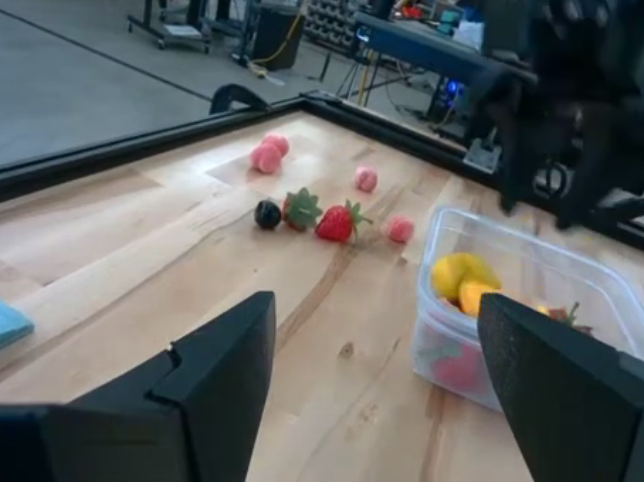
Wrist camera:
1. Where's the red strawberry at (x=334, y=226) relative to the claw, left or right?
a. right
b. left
b.
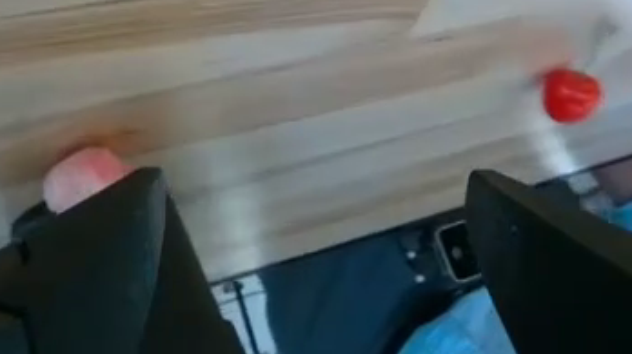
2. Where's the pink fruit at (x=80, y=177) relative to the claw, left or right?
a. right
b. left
b.
